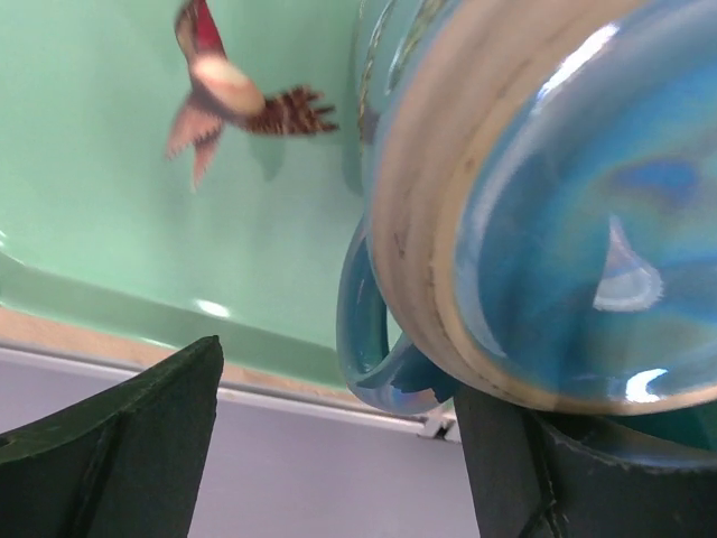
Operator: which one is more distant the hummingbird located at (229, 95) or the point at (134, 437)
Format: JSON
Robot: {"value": "hummingbird located at (229, 95)"}
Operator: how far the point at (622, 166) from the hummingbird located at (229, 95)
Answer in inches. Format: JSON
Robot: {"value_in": 5.3}
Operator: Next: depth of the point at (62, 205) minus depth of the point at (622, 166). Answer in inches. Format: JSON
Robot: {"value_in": 5.0}
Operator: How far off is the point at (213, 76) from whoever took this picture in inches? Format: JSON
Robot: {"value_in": 6.3}
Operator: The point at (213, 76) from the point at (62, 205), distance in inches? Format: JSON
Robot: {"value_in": 3.3}
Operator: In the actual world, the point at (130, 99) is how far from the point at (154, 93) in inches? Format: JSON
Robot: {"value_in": 0.3}
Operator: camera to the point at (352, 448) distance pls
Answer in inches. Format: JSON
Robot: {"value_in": 12.3}
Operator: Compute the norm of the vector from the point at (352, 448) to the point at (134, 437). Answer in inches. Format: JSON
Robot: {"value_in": 9.5}
